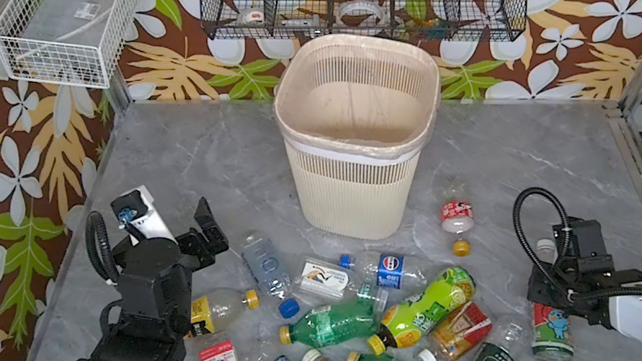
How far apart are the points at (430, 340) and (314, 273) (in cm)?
21.8
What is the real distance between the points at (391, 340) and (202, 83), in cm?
72.8
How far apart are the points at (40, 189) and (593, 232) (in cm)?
91.6
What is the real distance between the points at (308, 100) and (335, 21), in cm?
15.3
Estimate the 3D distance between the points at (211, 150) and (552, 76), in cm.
78.7
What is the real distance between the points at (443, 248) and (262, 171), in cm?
40.1
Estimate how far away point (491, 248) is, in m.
0.996
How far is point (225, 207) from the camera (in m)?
1.063
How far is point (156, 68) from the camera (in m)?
1.189
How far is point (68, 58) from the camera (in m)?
0.784
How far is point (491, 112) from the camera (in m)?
1.213
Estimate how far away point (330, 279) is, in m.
0.892
